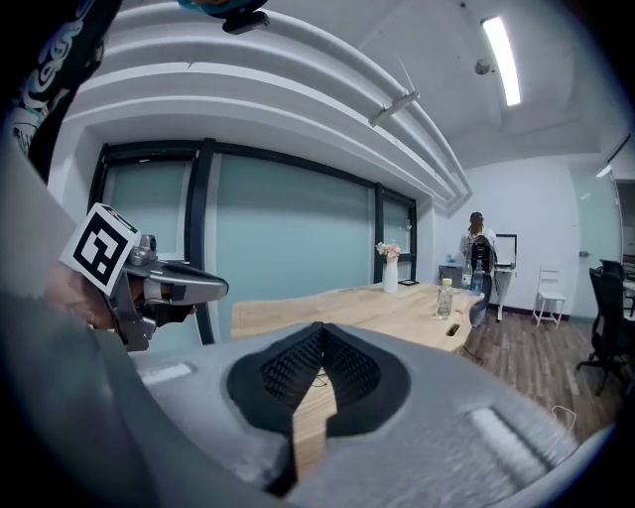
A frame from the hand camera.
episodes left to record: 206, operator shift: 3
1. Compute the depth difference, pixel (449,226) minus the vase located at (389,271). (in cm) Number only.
143.3
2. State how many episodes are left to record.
206 episodes
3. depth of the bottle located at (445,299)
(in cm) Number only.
50.7
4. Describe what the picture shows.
A fisheye view from a gripper shows a wooden table with a vase of flowers and bottles on it, frosted windows behind, another gripper with a black-and-white marker on the left, and a person in the background of an office.
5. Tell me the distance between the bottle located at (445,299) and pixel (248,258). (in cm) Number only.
120.2
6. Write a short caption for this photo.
A wide-angle gripper's view of an office with a wooden table.
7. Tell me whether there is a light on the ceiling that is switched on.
Yes, there is.
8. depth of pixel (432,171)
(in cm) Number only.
163.5
